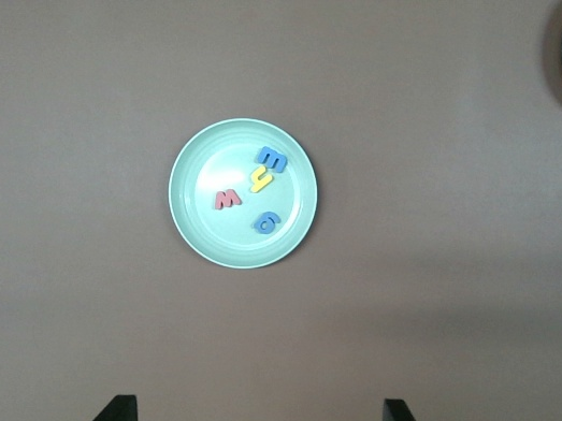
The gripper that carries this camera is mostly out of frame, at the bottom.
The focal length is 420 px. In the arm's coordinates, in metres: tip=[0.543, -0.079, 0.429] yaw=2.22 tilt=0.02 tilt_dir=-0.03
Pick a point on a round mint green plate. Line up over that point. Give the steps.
Round mint green plate: at (242, 228)
Spot straight below the gripper: (284, 273)
Gap right in the image ~ -0.058 m
Gap up in the image ~ 0.066 m
Image right, in the arm's axes = (cos(yaw), sin(yaw)) = (cos(2.22), sin(2.22)) = (-0.605, 0.797)
Image up, in the arm's axes = (-sin(yaw), cos(yaw)) = (-0.797, -0.605)
Move = gap right * image right + gap up * image up = -0.058 * (-0.605, 0.797) + 0.066 * (-0.797, -0.605) = (-0.018, -0.086) m
Target = tip + move = (0.543, -0.079) + (-0.018, -0.086) = (0.525, -0.165) m
Distance to move = sqrt((-0.018)**2 + (-0.086)**2) = 0.088 m
Lined up to begin with (within 0.02 m)? 0.088 >= 0.02, so no
